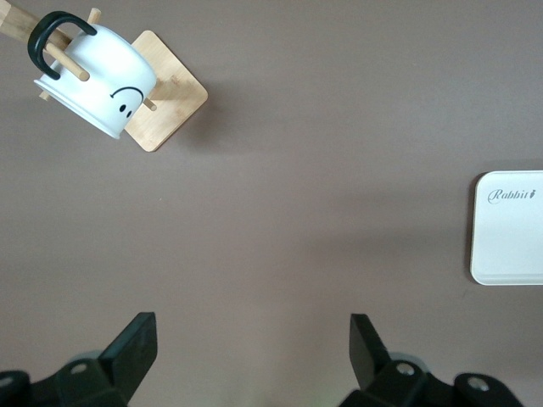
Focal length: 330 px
Which has the larger depth value, the cup at (107, 72) or pixel (188, 30)?
pixel (188, 30)

If I'm looking through this camera, how far away is pixel (399, 167), in millimeters? Leave out the unit.
615

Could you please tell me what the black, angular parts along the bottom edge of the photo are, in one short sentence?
They are most likely the fingers of the gripper.

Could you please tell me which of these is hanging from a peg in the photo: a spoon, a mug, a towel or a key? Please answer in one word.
Mug

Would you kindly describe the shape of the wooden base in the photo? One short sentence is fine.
The wooden base is a flat rectangle with rounded corners.

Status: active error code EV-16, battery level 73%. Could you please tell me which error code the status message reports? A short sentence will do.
The reported error code is EV-16.

